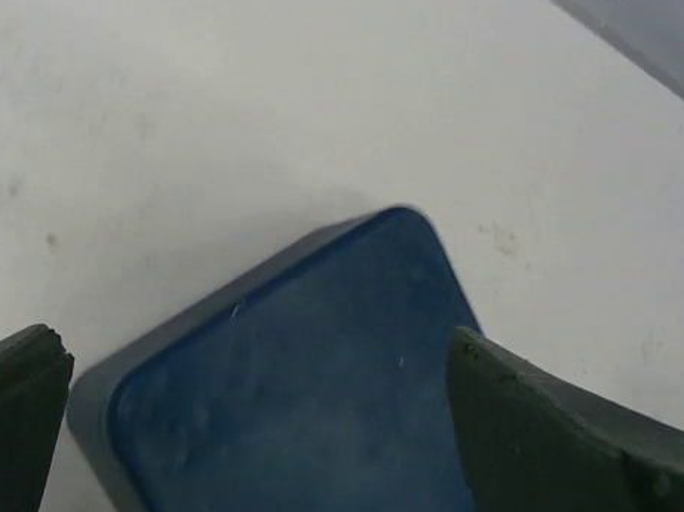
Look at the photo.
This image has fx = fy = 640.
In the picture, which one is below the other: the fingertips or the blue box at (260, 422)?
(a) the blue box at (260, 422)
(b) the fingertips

(a) the blue box at (260, 422)

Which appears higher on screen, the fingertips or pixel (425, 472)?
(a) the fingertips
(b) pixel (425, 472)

(a) the fingertips

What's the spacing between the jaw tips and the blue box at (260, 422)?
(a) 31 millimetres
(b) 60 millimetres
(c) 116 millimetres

(c) 116 millimetres

